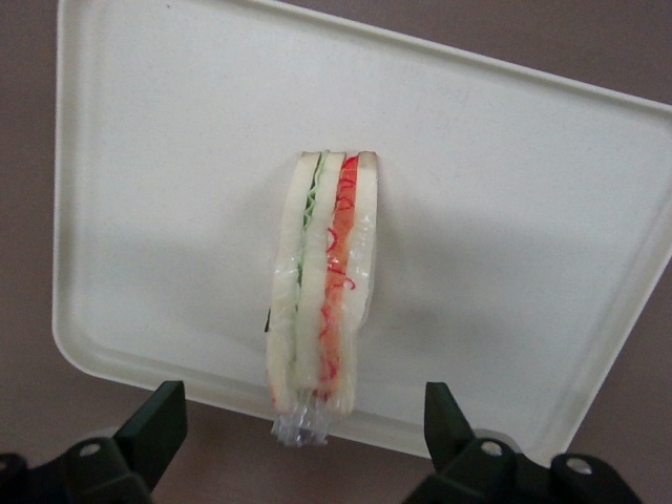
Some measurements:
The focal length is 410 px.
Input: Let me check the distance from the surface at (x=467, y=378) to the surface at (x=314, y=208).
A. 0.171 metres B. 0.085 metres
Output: A.
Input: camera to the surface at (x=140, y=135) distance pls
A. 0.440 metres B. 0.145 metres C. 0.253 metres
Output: C.
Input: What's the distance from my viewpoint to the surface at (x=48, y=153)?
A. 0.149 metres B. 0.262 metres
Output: B.
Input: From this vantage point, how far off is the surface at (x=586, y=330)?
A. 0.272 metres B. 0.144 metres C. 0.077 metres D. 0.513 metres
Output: A.
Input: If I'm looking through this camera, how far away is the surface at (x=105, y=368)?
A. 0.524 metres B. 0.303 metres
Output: B.
